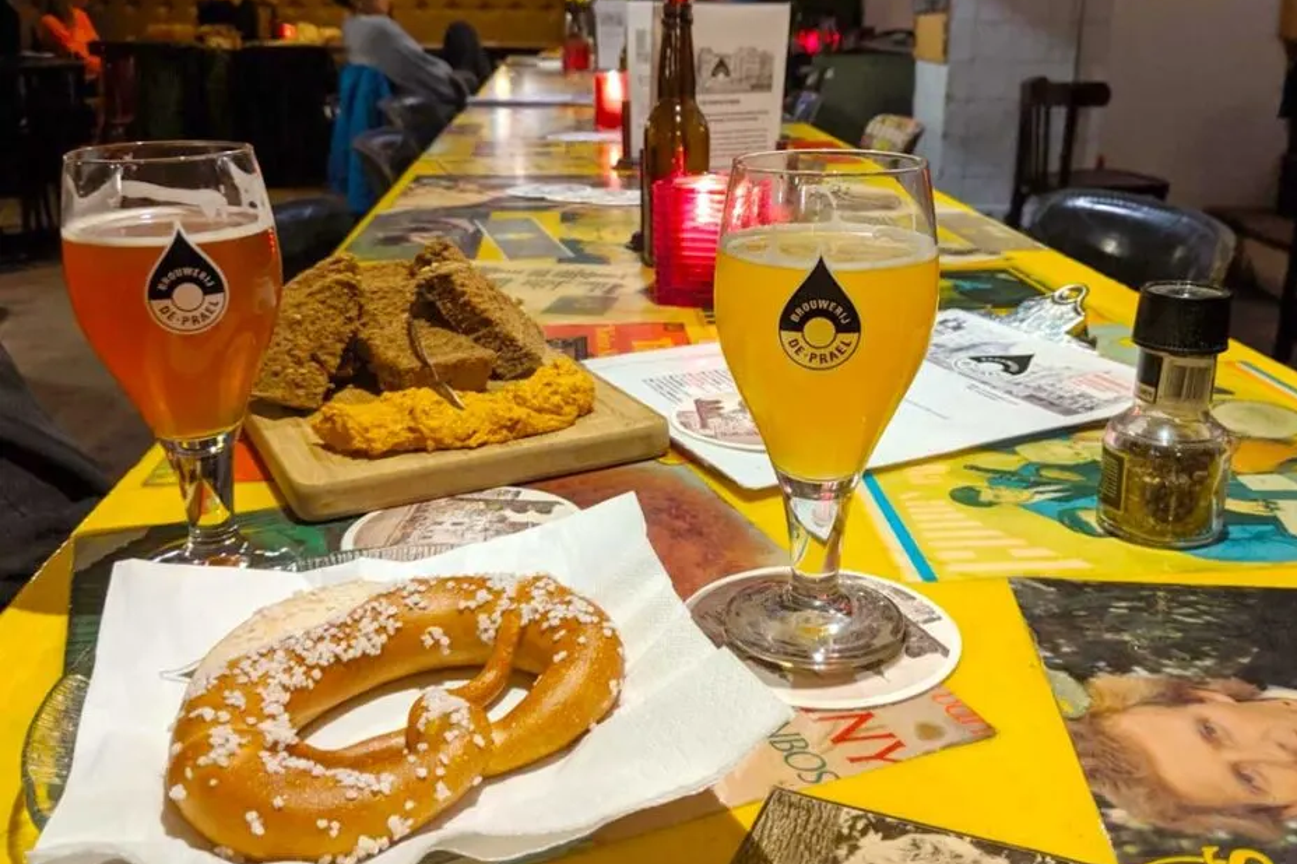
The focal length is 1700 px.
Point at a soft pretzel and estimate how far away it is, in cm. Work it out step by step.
Location: (411, 761)
Edge pixels: (171, 792), (612, 628)
Apparent size = √((612 − 171)² + (792 − 628)²) = 471 px
True size ≈ 13.7 cm
Depth = focal length × true size ÷ apparent size = 1700 × 13.7 ÷ 471 = 49.4 cm
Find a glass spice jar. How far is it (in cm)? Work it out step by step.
Location: (1170, 425)
Edge pixels: (1155, 544), (1187, 281)
Apparent size = √((1187 − 1155)² + (544 − 281)²) = 265 px
True size ≈ 10.4 cm
Depth = focal length × true size ÷ apparent size = 1700 × 10.4 ÷ 265 = 66.7 cm
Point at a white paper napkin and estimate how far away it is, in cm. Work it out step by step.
Location: (498, 815)
Edge pixels: (74, 747), (779, 701)
Apparent size = √((779 − 74)² + (747 − 701)²) = 706 px
True size ≈ 20.9 cm
Depth = focal length × true size ÷ apparent size = 1700 × 20.9 ÷ 706 = 50.3 cm
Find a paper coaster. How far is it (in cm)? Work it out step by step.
Location: (860, 684)
Edge pixels: (692, 618), (958, 663)
Apparent size = √((958 − 692)² + (663 − 618)²) = 270 px
True size ≈ 9.1 cm
Depth = focal length × true size ÷ apparent size = 1700 × 9.1 ÷ 270 = 57.3 cm
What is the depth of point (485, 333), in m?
0.80
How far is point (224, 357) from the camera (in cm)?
62.2
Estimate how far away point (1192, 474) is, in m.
0.67
